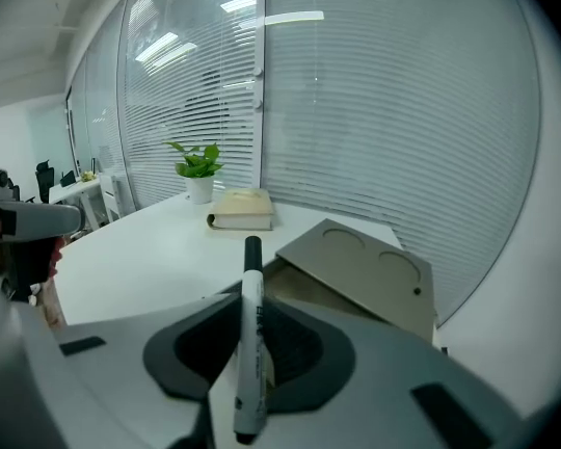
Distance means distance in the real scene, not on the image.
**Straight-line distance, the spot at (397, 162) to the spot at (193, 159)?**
~24.9 in

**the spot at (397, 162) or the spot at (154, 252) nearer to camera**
the spot at (154, 252)

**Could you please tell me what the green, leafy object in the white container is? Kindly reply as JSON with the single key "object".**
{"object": "potted plant"}

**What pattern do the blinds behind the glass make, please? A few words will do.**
Thin horizontal stripes

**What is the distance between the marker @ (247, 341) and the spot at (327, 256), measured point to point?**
~7.2 in

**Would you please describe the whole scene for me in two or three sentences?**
A gripper with dark fingers is holding a white marker with a black cap in front of a white table in what looks like an office. On the table are a leafy plant in a white pot, a thick cream-coloured book-like object and a grey-beige box-like item with a flat, tilted top. Large glass panels with blinds stand behind the table, and another desk and some dark chairs can be seen in the background on the left.

